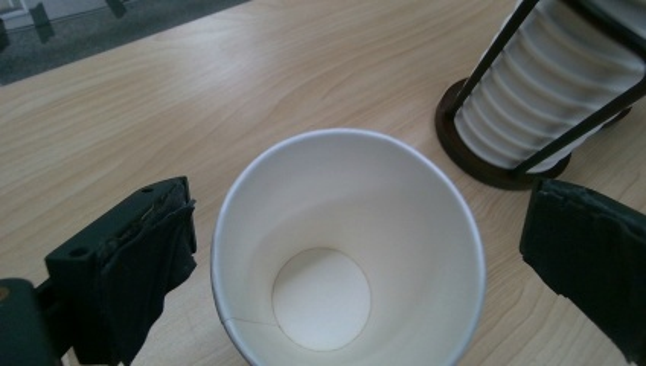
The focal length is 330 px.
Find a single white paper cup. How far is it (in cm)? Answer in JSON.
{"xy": [346, 252], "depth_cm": 20.6}
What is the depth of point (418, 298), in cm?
13.6
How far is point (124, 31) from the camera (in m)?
1.19
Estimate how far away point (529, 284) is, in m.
0.21
